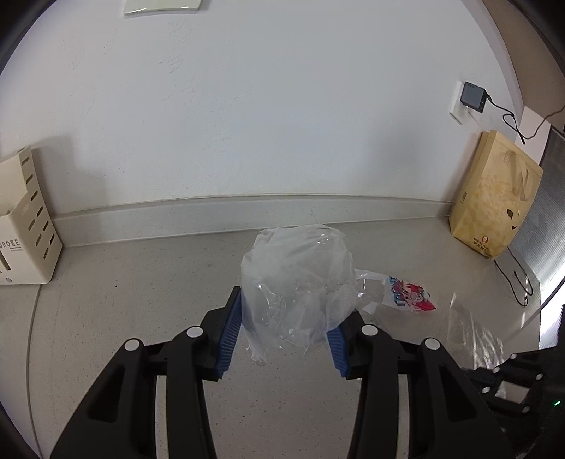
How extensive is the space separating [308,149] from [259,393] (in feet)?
0.967

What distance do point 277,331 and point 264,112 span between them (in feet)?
0.753

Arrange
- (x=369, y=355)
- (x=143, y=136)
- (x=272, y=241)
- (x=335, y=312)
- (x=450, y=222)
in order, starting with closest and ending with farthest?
(x=369, y=355)
(x=335, y=312)
(x=272, y=241)
(x=143, y=136)
(x=450, y=222)

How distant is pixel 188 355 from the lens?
66 mm

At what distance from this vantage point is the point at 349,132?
0.286m

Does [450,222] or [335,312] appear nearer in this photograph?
[335,312]

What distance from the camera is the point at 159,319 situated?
0.189 metres

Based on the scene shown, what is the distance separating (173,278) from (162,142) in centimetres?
15.8

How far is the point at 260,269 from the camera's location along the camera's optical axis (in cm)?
10.9

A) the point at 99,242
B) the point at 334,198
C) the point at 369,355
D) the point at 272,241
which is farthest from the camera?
the point at 334,198

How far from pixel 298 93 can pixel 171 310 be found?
0.939ft

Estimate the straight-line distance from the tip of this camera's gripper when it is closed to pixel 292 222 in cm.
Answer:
22.4

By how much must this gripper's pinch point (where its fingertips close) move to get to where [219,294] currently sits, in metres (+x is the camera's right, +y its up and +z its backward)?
(-0.068, -0.033, -0.100)

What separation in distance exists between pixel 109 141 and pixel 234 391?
11.33 inches

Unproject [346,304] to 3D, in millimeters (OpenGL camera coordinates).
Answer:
(30, -32, -94)

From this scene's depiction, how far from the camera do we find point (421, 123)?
31.5cm

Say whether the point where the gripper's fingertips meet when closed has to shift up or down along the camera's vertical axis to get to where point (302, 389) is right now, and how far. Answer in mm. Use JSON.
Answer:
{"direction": "down", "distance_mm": 111}

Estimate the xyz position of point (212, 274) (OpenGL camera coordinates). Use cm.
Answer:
(-8.2, -4.8, -25.0)

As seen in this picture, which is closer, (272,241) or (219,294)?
(272,241)

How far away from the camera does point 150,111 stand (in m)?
0.174

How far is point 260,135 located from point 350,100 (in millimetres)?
137

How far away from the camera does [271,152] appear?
26.7 centimetres

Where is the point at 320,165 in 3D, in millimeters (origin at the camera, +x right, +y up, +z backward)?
(58, 103, -308)

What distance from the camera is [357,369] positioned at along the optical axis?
2.63 inches

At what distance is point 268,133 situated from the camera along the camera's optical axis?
24.8 centimetres

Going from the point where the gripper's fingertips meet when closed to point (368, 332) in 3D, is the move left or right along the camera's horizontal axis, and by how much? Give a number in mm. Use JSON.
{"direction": "right", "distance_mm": 37}

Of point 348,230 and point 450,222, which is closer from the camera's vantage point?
point 348,230
